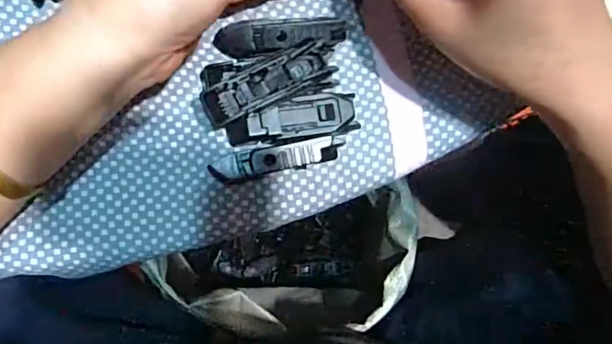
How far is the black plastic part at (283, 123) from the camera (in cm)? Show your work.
Edge pixels: (226, 133), (355, 109)
Real size ≈ 6.7 cm
Apparent size = √((355 − 226)² + (133 − 109)²) = 131 px
Focal length ≈ 510 px
Depth = focal length × real size / apparent size = 510 × 6.7 / 131 = 26.1 cm
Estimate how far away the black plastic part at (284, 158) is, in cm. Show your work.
Edge pixels: (209, 173), (345, 142)
Real size ≈ 6.9 cm
Apparent size = √((345 − 209)² + (173 − 142)²) = 139 px
Depth = focal length × real size / apparent size = 510 × 6.9 / 139 = 25.3 cm
